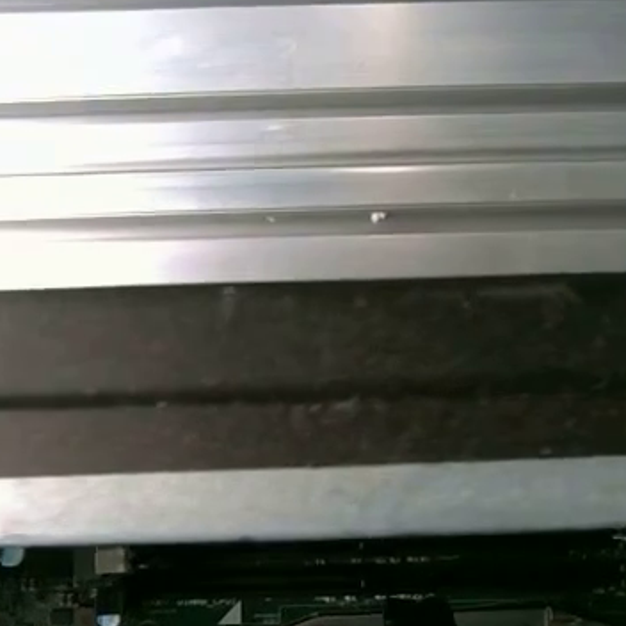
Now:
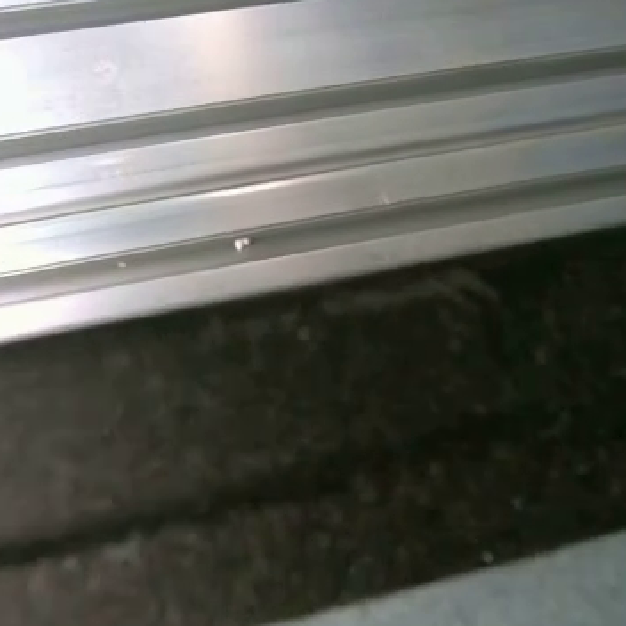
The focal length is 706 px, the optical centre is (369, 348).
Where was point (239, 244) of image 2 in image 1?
[375, 217]
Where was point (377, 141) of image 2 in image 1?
[516, 141]
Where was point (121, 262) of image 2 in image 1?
[270, 217]
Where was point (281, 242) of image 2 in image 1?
[413, 221]
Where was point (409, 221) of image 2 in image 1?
[532, 220]
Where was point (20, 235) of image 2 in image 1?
[190, 181]
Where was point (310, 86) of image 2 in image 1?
[462, 82]
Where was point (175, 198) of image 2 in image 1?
[325, 168]
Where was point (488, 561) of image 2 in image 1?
[544, 454]
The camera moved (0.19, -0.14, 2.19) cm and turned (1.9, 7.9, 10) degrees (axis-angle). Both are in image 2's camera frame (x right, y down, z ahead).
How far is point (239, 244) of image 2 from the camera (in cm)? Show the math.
Match in image 1: (375, 217)
Lens distortion: small
Without the rotation = (375, 217) rotated by (-1.9, -7.9, -10) degrees = (257, 249)
Disparity in x = 257 − 239 = 18 px
Pixels from centre = 257 − 369 = -112 px
Depth = (focal length × move right − pixels from centre × move ahead) / disparity = (706 × 0.19 − (-112) × 2.19) / 18 = (134.14 − (-245.28)) / 18 = 379.42 / 18 = 21.1 cm
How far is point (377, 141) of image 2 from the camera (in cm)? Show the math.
Match in image 1: (516, 141)
Lens distortion: small
Without the rotation = (516, 141) rotated by (-1.9, -7.9, -10) degrees = (381, 156)
Disparity in y = 156 − 141 = 15 px
Pixels from centre = 156 − 348 = -192 px
Depth = (focal length × move down − pixels from centre × move ahead) / disparity = (706 × (-0.14) − (-192) × 2.19) / 15 = (-98.84 − (-420.48)) / 15 = 321.64 / 15 = 21.4 cm
